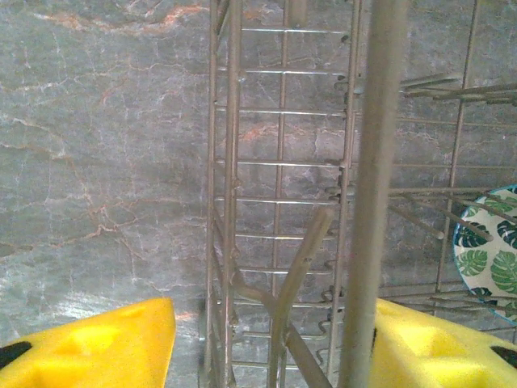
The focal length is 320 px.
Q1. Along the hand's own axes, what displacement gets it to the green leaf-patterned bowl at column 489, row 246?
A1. right: 0.238 metres, then down: 0.118 metres, then forward: 0.204 metres

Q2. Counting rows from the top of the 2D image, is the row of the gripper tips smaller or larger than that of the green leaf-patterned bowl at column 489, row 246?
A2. larger

